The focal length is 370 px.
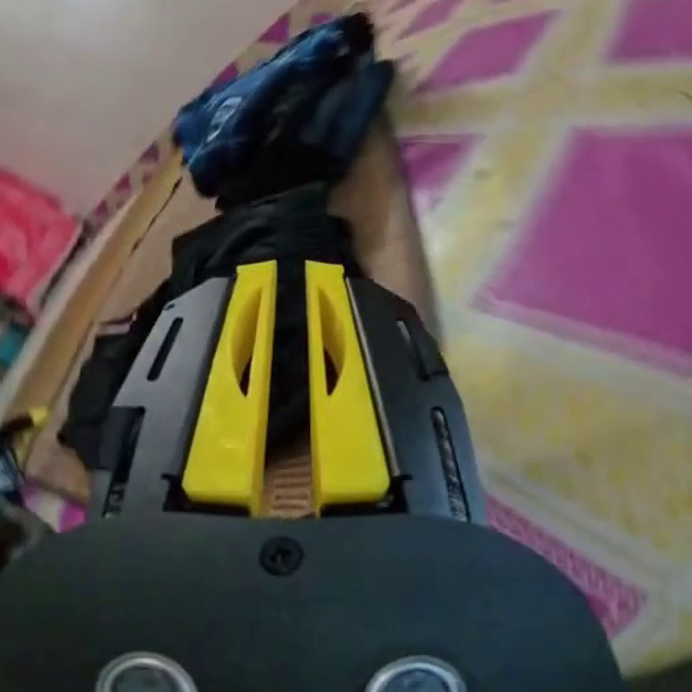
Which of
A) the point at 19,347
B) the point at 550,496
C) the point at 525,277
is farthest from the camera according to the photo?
the point at 19,347

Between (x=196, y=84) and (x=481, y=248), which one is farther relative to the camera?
(x=196, y=84)

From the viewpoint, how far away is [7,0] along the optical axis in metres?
1.011

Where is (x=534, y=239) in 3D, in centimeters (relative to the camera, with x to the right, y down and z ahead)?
(14.8, -7.5, 26.3)

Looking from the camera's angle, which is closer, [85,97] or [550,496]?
[550,496]

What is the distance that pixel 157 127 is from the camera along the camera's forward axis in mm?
2053

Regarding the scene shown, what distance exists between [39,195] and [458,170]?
12.092 ft

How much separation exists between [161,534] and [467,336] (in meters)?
0.243

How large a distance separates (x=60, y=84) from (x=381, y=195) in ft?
9.289

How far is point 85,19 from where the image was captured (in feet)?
4.265

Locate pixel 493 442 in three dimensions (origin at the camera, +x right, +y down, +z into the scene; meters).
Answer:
(0.089, 0.059, 0.218)

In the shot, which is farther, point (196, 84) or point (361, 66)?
point (196, 84)

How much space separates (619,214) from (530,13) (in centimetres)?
43.8

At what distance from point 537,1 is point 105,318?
46.92 inches

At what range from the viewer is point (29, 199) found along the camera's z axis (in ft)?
7.744

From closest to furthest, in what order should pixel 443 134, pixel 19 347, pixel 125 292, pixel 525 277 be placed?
pixel 525 277 < pixel 443 134 < pixel 125 292 < pixel 19 347

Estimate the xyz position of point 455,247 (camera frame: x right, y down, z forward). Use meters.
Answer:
(0.096, -0.081, 0.309)

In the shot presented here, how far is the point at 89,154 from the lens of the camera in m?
2.188

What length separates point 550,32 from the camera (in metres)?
0.340

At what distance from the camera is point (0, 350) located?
7.489 ft

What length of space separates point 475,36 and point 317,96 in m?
0.303

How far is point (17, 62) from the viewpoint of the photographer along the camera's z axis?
1422mm

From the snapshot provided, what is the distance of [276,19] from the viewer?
148.6cm
